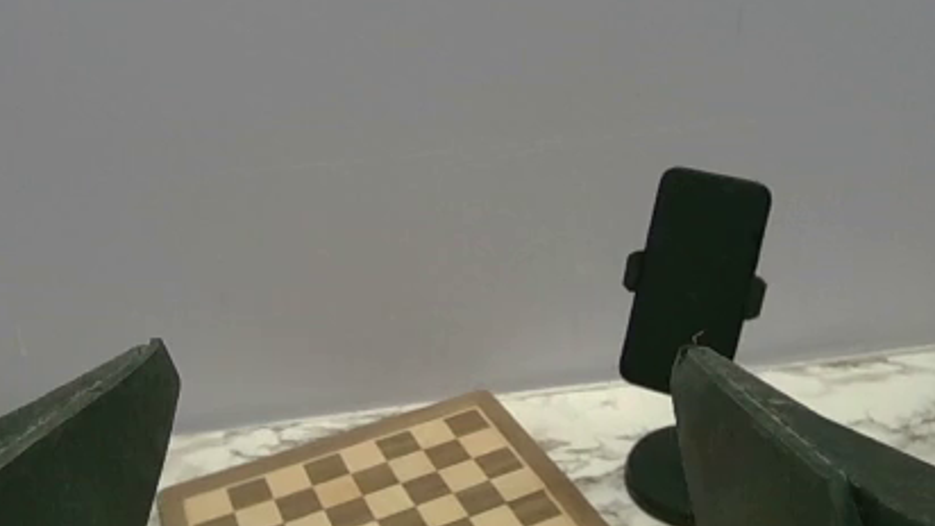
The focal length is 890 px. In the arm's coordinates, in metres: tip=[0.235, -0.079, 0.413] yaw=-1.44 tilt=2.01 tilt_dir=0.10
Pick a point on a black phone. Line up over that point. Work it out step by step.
Black phone: pixel (693, 280)
Spot straight below the gripper: below the image
Offset right in the image ≈ 0.144 m
Offset up in the image ≈ 0.376 m
Image right, in the arm's axes = (cos(yaw), sin(yaw)) = (cos(-1.44), sin(-1.44)) = (0.130, -0.991)
Image up, in the arm's axes = (-sin(yaw), cos(yaw)) = (0.991, 0.130)
Move = offset right * image right + offset up * image up = 0.144 * (0.130, -0.991) + 0.376 * (0.991, 0.130) = (0.391, -0.094) m
Goal = tip + move = (0.235, -0.079) + (0.391, -0.094) = (0.626, -0.173) m
Length of the move = sqrt(0.391^2 + (-0.094)^2) = 0.402 m
Lined up already (within 0.02 m)? 0.402 >= 0.02, so no
